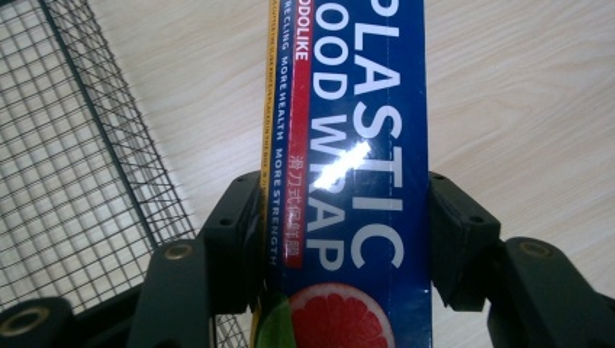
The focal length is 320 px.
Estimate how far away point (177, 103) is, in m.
0.26
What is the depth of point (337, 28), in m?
0.09
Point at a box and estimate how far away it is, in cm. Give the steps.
Location: (344, 183)
Opposite edges: (263, 175), (426, 171)
Apparent size = √((426 - 263)² + (175 - 171)²) = 163 px
Physical size ≈ 4.4 cm
Distance = focal length × physical size / apparent size = 320 × 4.4 / 163 = 8.6 cm
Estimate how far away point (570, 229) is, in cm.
26.5
